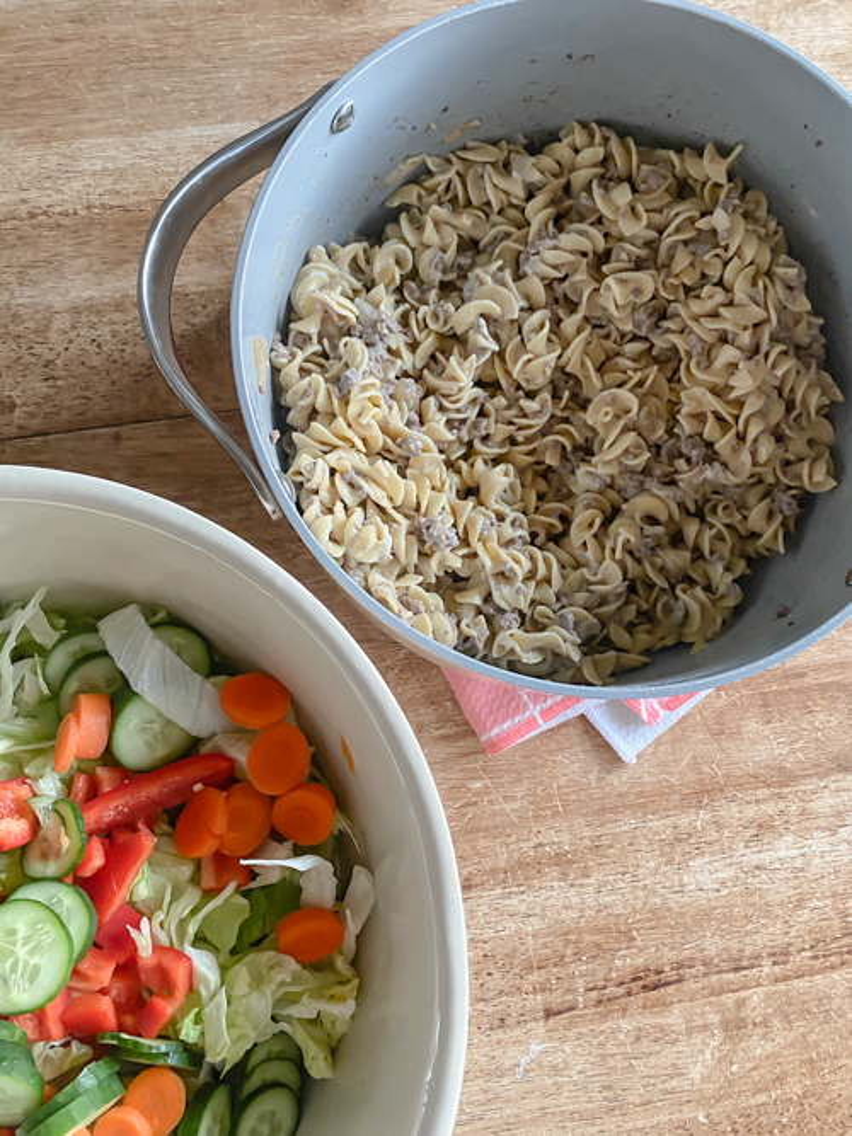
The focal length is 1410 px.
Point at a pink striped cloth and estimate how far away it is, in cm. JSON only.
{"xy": [544, 712], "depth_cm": 63.5}
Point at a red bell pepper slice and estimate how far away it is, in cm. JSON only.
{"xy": [155, 791], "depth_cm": 56.8}
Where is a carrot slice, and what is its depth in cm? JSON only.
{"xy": [254, 700], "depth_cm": 56.8}
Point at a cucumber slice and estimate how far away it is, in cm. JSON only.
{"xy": [145, 734], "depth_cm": 56.9}
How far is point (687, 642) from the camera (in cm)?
62.9
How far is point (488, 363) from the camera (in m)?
0.649
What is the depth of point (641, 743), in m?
0.647
